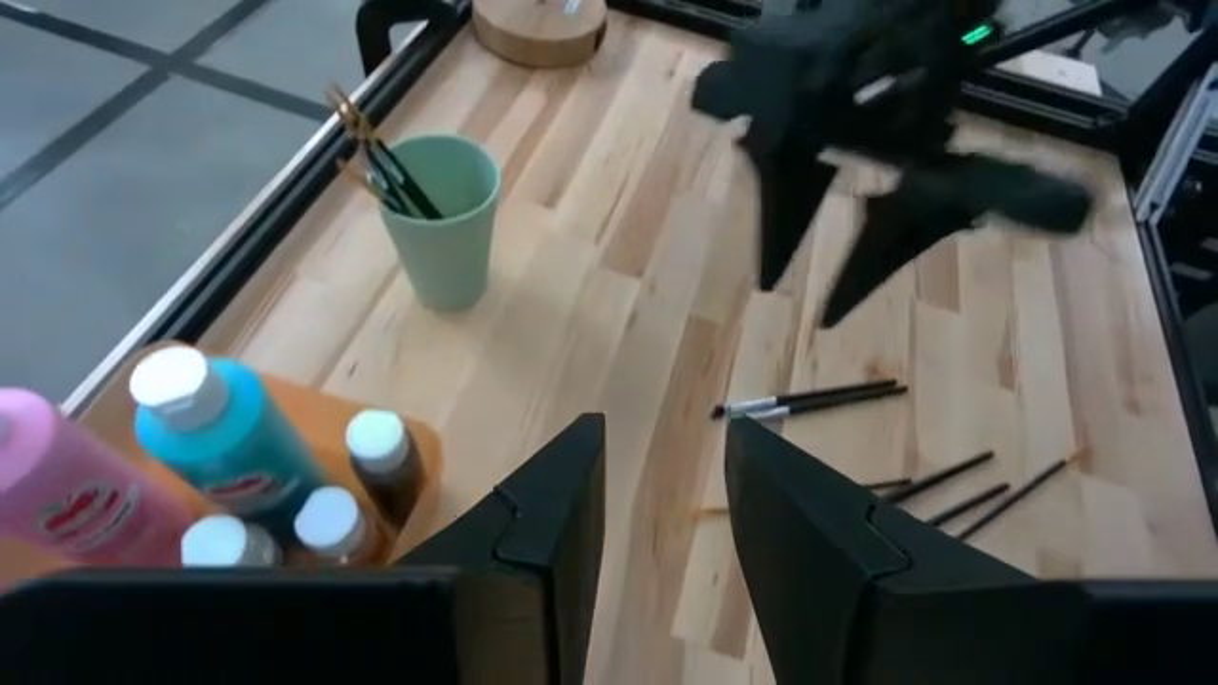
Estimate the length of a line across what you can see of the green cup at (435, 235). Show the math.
True size ≈ 12.3 cm
Endpoints: (426, 307), (448, 136)
Size in the image = √((448 - 426)² + (307 - 136)²) = 172 px
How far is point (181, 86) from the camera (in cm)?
180.2
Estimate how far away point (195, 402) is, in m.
0.237
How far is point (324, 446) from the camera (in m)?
0.369
